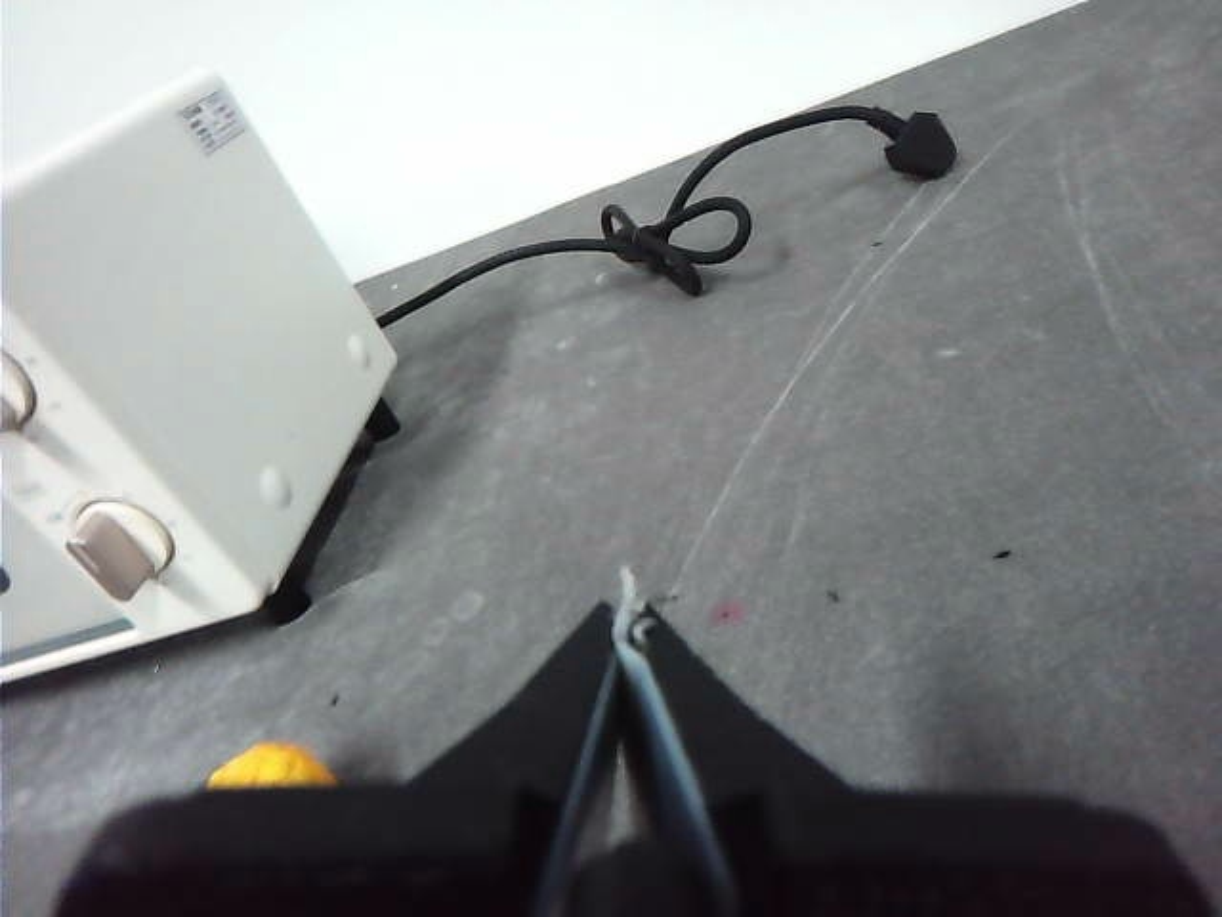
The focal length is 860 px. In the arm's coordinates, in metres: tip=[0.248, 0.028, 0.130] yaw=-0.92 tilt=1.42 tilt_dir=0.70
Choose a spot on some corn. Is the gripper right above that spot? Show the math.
Corn: at (272, 770)
Spot straight below the gripper: below the image
Error right in the image ≈ -0.145 m
Error up in the image ≈ 0.079 m
Image right, in the arm's axes = (cos(yaw), sin(yaw)) = (cos(-0.92), sin(-0.92)) = (0.606, -0.796)
Image up, in the arm's axes = (-sin(yaw), cos(yaw)) = (0.796, 0.606)
Move = error right × image right + error up × image up = -0.145 × (0.606, -0.796) + 0.079 × (0.796, 0.606) = (-0.025, 0.163) m
New position = tip + move = (0.248, 0.028) + (-0.025, 0.163) = (0.223, 0.191) m
Length of the move = √((-0.025)² + 0.163²) = 0.165 m
Lined up (within 0.02 m)? 0.165 ≥ 0.02, so no
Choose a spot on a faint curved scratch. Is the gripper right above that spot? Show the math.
Faint curved scratch: at (821, 341)
Spot straight below the gripper: below the image
Error right in the image ≈ 0.064 m
Error up in the image ≈ 0.273 m
Image right, in the arm's axes = (cos(yaw), sin(yaw)) = (cos(-0.92), sin(-0.92)) = (0.606, -0.796)
Image up, in the arm's axes = (-sin(yaw), cos(yaw)) = (0.796, 0.606)
Move = error right × image right + error up × image up = 0.064 × (0.606, -0.796) + 0.273 × (0.796, 0.606) = (0.256, 0.114) m
New position = tip + move = (0.248, 0.028) + (0.256, 0.114) = (0.504, 0.142) m
Length of the move = √(0.256² + 0.114²) = 0.280 m
Lined up (within 0.02 m)? 0.280 ≥ 0.02, so no
